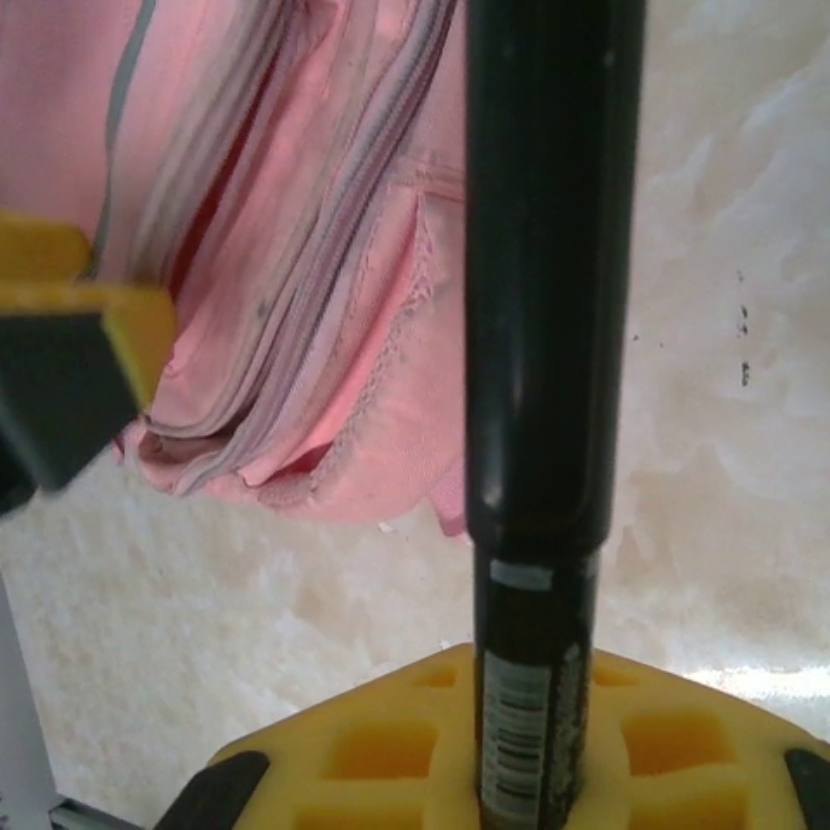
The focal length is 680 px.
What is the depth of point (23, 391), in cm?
18.0
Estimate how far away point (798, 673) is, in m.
0.18
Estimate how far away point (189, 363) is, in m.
0.24
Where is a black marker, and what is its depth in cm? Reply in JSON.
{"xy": [554, 68], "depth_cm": 3.9}
